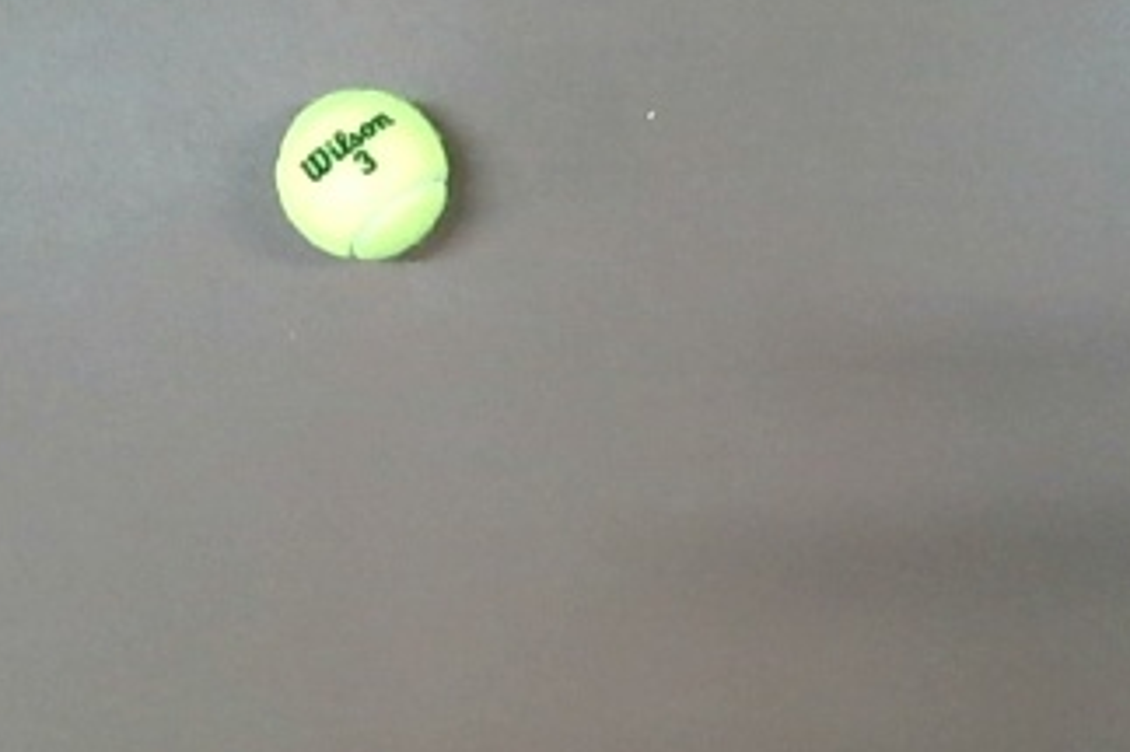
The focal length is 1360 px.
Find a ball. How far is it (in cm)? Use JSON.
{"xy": [362, 173], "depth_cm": 52.6}
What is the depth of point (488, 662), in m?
0.624
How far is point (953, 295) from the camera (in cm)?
59.4
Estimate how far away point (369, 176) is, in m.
0.526
